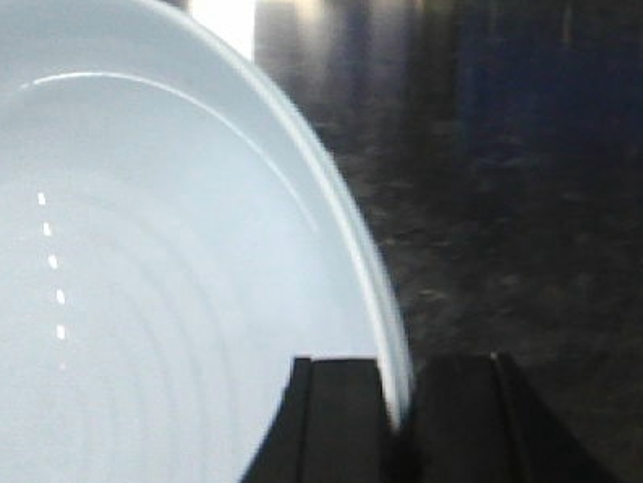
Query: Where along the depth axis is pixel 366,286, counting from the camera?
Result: About 4.5 in from the camera.
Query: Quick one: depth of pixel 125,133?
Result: About 6.6 in.
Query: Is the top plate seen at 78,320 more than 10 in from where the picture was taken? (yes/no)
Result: No
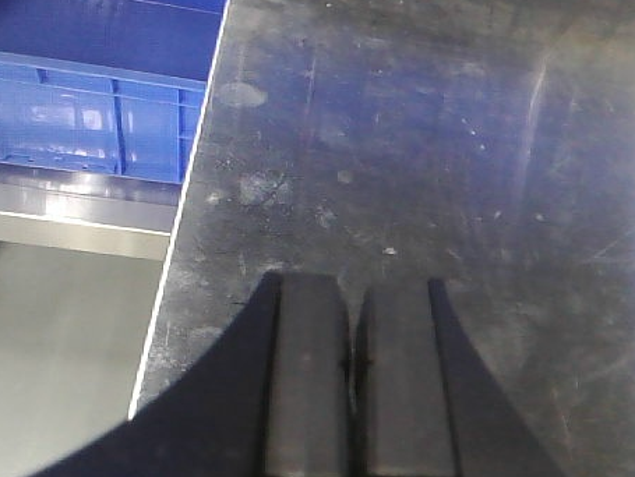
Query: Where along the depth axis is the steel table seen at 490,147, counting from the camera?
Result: About 13.5 in from the camera.
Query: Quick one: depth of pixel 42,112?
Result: About 25.9 in.
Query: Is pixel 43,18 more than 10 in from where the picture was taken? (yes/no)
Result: Yes
